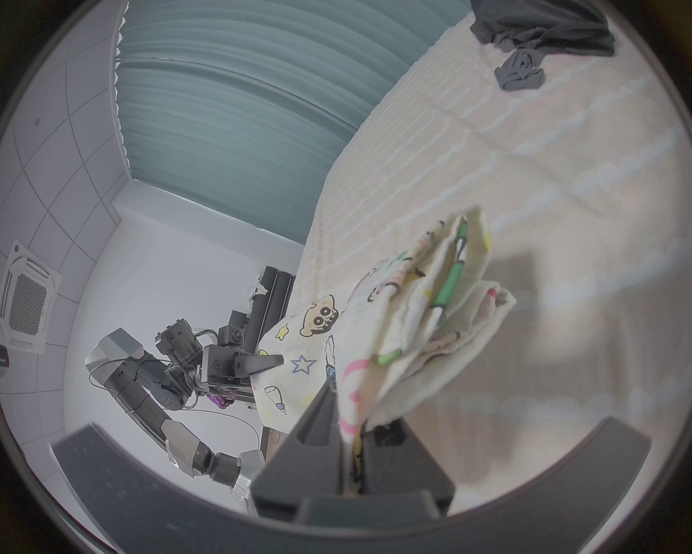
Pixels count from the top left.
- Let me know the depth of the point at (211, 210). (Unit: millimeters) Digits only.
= 1996
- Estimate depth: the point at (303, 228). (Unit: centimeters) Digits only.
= 228.5
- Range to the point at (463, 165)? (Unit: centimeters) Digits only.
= 19.4
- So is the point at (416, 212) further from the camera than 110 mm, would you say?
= yes
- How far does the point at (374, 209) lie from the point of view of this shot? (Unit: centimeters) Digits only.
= 38.5
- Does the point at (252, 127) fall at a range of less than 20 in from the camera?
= no
